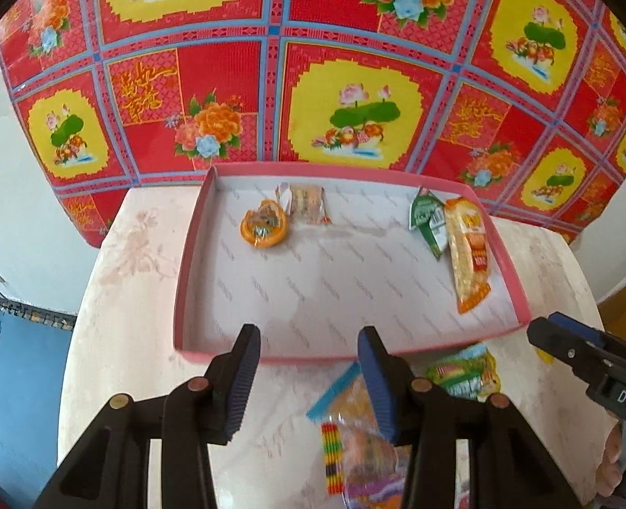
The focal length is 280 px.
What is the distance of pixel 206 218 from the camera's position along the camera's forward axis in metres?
0.220

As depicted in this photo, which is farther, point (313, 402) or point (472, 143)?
point (472, 143)

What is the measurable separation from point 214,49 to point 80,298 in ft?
2.126

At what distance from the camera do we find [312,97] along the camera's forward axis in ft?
0.639

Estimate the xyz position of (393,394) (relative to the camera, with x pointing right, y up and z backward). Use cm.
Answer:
(2.5, -4.3, -7.3)

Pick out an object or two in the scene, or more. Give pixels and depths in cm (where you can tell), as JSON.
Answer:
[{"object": "clear packet", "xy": [307, 205]}, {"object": "blue strip", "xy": [335, 393], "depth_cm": 16.1}, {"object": "long orange cracker pack", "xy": [470, 251], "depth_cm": 20.5}, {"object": "red floral cloth", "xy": [354, 46], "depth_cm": 15.8}, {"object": "green packet", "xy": [428, 220], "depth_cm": 23.9}, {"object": "orange jelly cup", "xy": [264, 224], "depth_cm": 21.2}]

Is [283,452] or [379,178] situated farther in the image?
[379,178]

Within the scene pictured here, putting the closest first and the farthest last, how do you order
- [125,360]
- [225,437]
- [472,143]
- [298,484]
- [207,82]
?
[225,437]
[298,484]
[125,360]
[207,82]
[472,143]

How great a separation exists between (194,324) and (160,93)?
187 mm

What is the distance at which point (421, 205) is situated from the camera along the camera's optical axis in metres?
0.244

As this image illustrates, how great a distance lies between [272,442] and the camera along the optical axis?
139 mm

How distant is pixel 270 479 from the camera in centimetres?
12.4

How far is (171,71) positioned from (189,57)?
1.9 cm

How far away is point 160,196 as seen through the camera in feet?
0.791

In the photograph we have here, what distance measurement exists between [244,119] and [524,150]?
0.977ft

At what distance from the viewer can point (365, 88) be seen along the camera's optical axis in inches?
7.44

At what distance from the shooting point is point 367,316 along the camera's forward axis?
19.8cm

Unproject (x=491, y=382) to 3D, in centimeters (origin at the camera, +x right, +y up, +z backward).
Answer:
(13.8, -9.7, -16.0)
